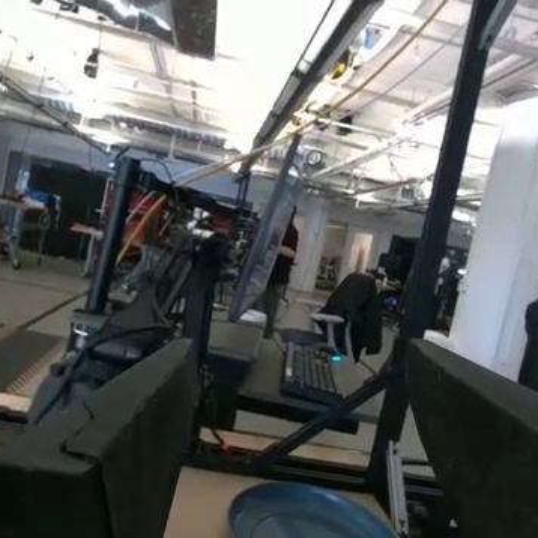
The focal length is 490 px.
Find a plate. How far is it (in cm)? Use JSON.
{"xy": [281, 511], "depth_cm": 76.6}
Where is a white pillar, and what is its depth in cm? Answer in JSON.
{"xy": [532, 163], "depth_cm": 386.1}
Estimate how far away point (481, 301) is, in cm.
406.4
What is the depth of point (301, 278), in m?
5.406
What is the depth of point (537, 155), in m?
3.847
